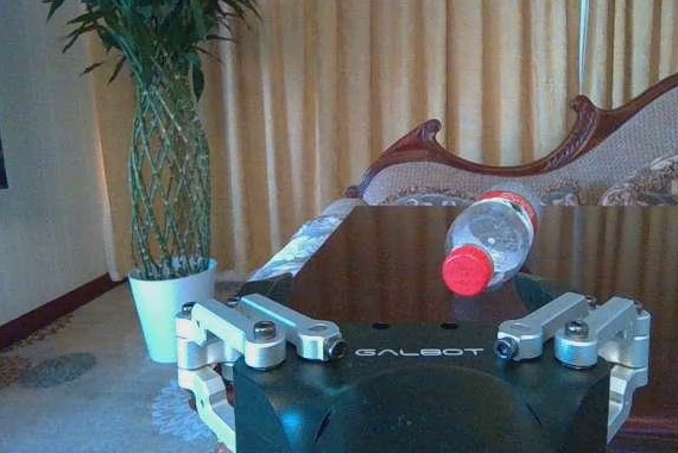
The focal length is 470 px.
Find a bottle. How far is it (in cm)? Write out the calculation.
Position in the image: (490, 238)
Endpoints: (462, 211), (519, 269)
Apparent size = √((519 − 462)² + (269 − 211)²) = 81 px
Real size ≈ 6.4 cm
Depth = focal length × real size ÷ apparent size = 470 × 6.4 ÷ 81 = 37.1 cm
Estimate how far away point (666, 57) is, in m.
2.205
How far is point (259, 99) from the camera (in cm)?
240.4
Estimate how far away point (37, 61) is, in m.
2.132
